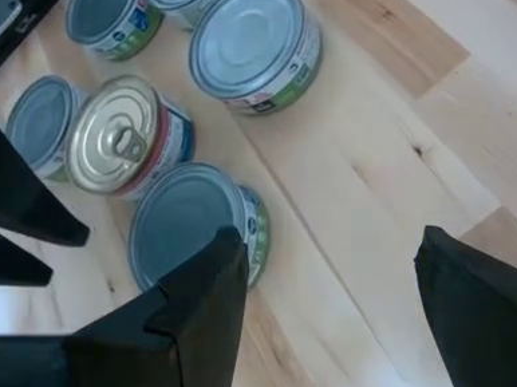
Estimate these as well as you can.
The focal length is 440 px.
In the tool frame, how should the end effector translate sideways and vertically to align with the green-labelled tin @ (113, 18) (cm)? 15.6 cm left; 5.6 cm up
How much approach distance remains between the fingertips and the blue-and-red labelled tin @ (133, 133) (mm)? ~181 mm
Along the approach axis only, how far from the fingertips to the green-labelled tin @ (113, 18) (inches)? ~10.9 in
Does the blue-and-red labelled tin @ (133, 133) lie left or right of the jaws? left
